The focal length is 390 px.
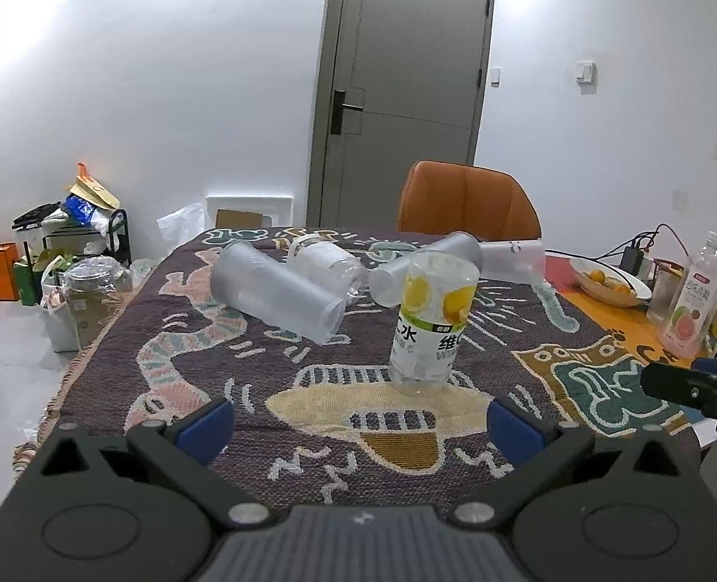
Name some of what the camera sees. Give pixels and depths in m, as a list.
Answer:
- lemon-label cup (431, 326): 0.318 m

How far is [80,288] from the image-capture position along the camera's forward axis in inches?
45.97

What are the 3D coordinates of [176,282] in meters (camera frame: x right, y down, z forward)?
(-0.262, -0.014, 0.513)

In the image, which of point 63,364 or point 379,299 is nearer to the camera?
point 379,299

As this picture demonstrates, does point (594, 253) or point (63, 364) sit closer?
point (594, 253)

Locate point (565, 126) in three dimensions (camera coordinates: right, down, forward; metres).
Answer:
(0.796, -0.646, 1.238)

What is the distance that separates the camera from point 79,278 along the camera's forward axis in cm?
115.8

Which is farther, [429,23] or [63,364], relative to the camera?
[429,23]

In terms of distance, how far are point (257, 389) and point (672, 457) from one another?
33.0cm

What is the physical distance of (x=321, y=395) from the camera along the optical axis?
1.126 ft

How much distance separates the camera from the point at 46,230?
1530 millimetres

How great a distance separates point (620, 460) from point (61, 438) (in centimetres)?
13.1

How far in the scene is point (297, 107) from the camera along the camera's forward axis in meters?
1.740

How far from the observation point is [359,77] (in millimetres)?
1721

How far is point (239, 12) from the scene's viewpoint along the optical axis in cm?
146.0

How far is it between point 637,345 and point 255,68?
6.162 ft

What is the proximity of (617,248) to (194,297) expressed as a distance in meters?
1.194

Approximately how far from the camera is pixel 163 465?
6.9 centimetres
